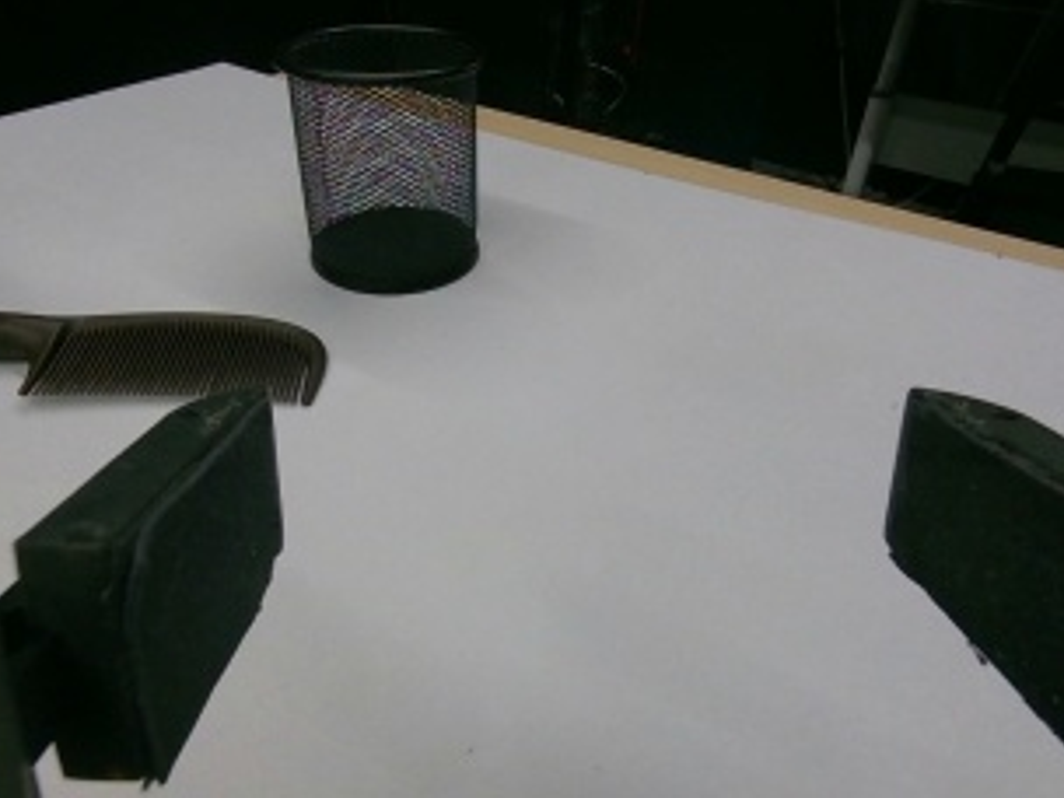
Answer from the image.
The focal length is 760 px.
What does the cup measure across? 75 millimeters
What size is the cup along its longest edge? 127 millimeters
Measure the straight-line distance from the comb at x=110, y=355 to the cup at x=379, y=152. 132 millimeters
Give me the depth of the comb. 293 millimeters
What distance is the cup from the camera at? 310 millimeters
